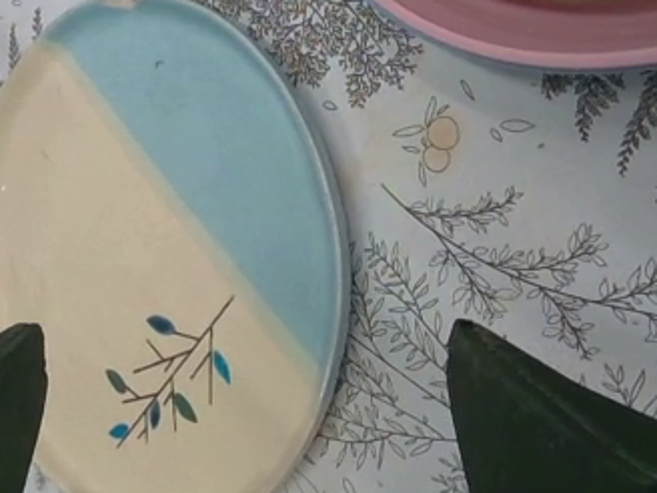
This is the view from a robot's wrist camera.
I want to know how far the surface at column 423, row 471 is from the camera. [mm] 244mm.
Who's closer to the camera, the surface at column 635, row 139 or the surface at column 67, row 309? The surface at column 635, row 139.
Which of the surface at column 399, row 275 or the surface at column 633, row 149 is the shorter distance from the camera? The surface at column 633, row 149.
